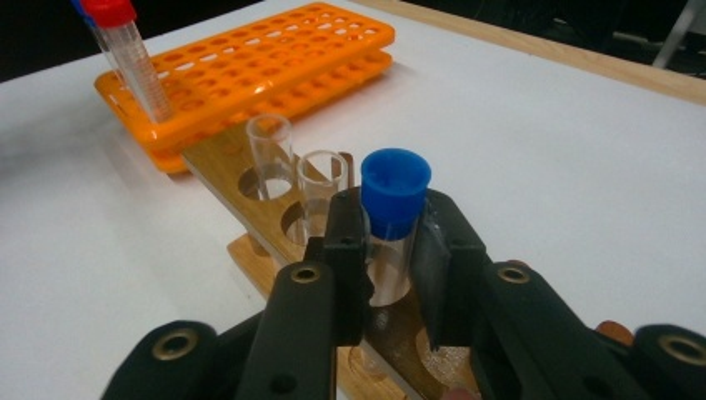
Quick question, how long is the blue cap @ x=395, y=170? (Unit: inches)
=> 0.8
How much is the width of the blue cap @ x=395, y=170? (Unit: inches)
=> 0.5
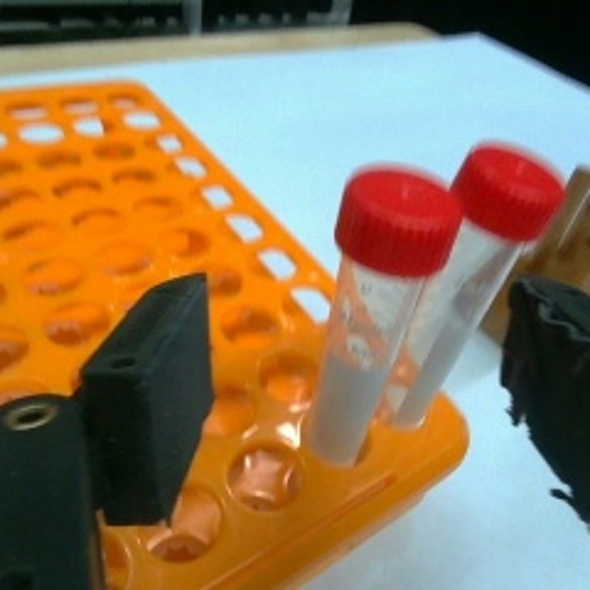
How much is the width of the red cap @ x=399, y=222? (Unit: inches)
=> 0.7
